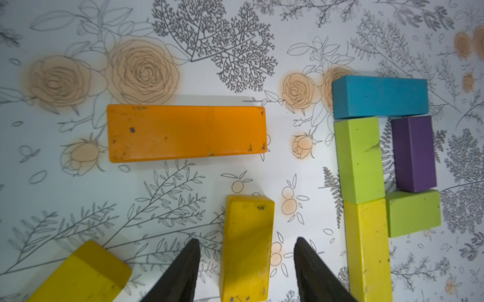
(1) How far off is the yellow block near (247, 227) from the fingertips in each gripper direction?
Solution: right: 0.1 inches; up: 0.0 inches; forward: 0.5 inches
